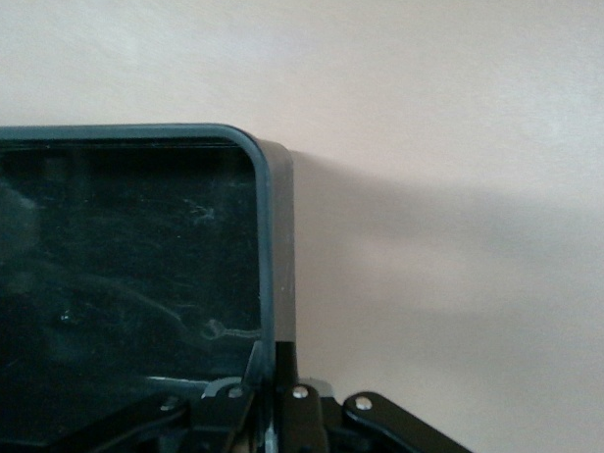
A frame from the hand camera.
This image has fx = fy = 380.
Prompt: What's the distance from my viewpoint to the point at 572,371? Answer in cm. Reply in plain English.
Response: Approximately 24.9 cm.

Prompt: camera to the point at 430,381 distance pls
Answer in cm. Reply in plain English.
Response: 25.6 cm from the camera.

Prompt: How far apart are the point at 513,53 and the point at 353,114 in real space, point to point? Answer in cm. Reply in plain English.
Response: approx 9.1 cm

Prompt: Tell me the distance between the camera and the point at 251,45. Answer in cm. Reply in plain English.
Response: Roughly 20.9 cm.

